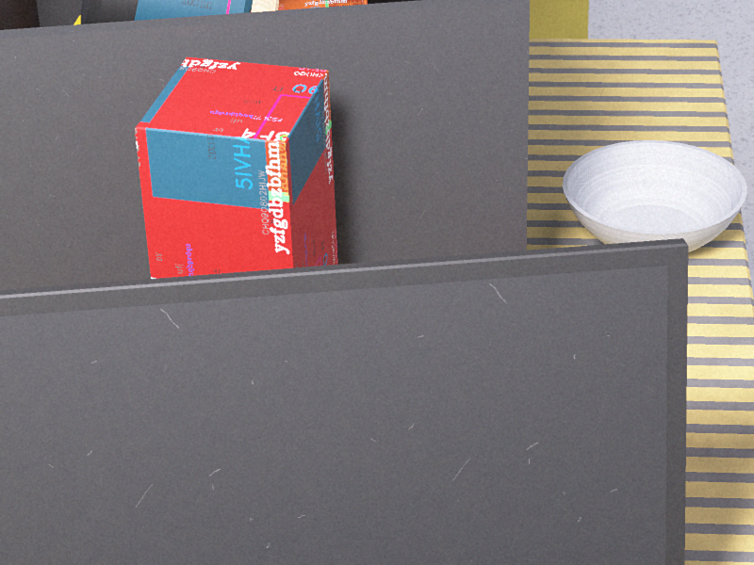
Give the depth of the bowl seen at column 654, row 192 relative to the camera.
From where the picture was taken, the bowl seen at column 654, row 192 is about 1291mm away.

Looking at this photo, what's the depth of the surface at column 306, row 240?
The range from the camera to the surface at column 306, row 240 is 1003mm.

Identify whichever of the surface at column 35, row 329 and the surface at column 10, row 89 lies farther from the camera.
Of the surface at column 35, row 329 and the surface at column 10, row 89, the more remote from the camera is the surface at column 10, row 89.

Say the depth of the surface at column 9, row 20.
In camera coordinates, the surface at column 9, row 20 has a depth of 1247mm.

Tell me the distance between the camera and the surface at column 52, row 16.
The distance from the camera to the surface at column 52, row 16 is 1449mm.

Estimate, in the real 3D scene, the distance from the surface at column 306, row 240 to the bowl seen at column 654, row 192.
The segment joining the surface at column 306, row 240 and the bowl seen at column 654, row 192 has a length of 360mm.

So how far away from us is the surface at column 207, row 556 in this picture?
Seen from the camera, the surface at column 207, row 556 lies at a depth of 896mm.

